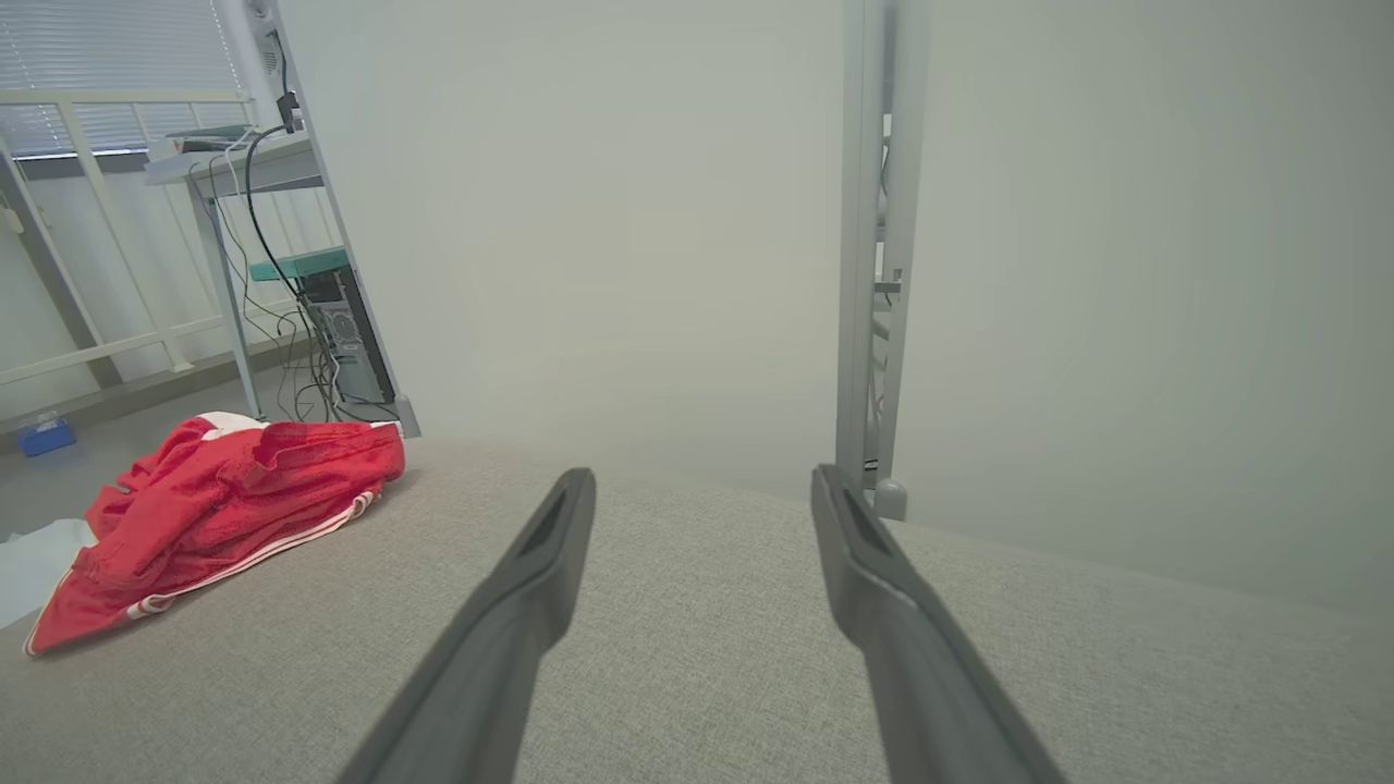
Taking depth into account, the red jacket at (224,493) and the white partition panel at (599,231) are fifty-one centimetres apart.
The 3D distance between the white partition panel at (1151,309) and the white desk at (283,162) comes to one hundred fifty-three centimetres.
